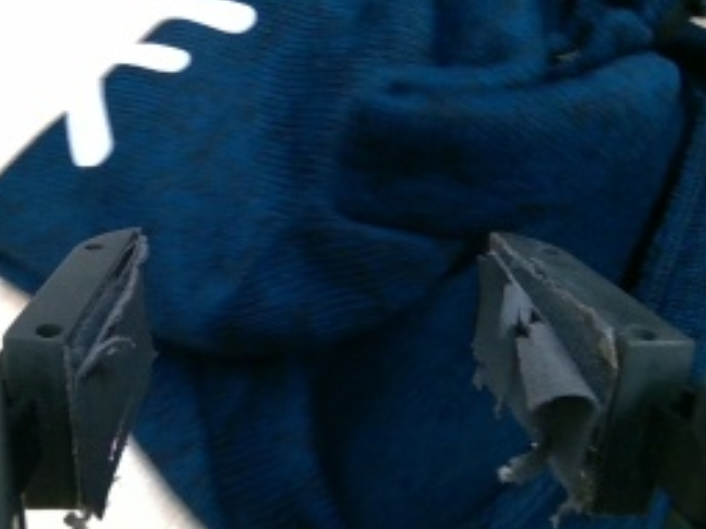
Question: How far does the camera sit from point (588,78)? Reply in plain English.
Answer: It's roughly 17.3cm from the lens.

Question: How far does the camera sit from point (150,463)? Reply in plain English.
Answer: It's roughly 15.3cm from the lens.

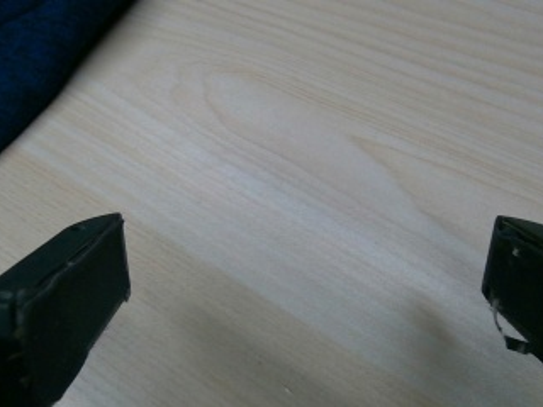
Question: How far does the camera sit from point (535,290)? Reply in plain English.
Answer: It's roughly 7.2cm from the lens.

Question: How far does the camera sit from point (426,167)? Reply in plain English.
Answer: It's roughly 13.9cm from the lens.

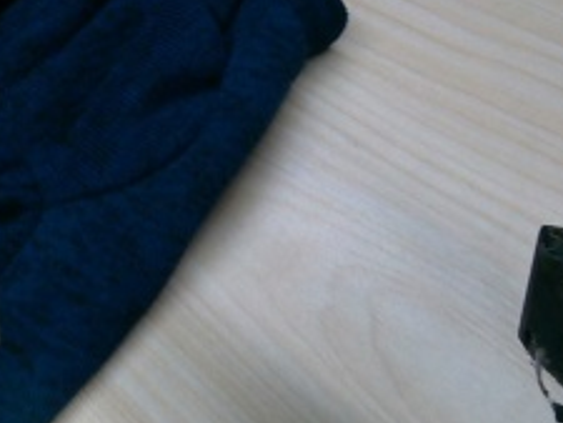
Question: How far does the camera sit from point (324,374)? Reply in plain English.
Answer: It's roughly 15.9cm from the lens.

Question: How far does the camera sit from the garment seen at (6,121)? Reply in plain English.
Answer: It's roughly 17.1cm from the lens.

